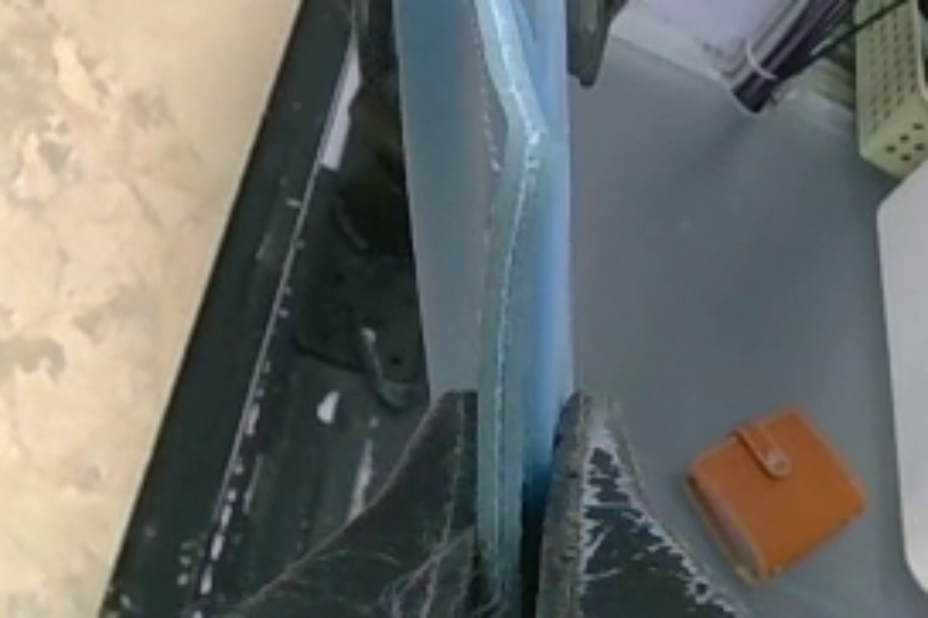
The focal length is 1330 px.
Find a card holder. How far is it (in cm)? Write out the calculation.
Position in the image: (772, 486)
Edges: (730, 434), (816, 549)
Apparent size = sqrt((816 - 730)**2 + (549 - 434)**2) = 144 px
Physical size ~ 8.1 cm
Distance = focal length * physical size / apparent size = 1330 * 8.1 / 144 = 74.8 cm
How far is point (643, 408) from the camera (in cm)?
78.7
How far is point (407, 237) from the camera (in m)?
0.745
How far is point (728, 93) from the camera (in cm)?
101.9
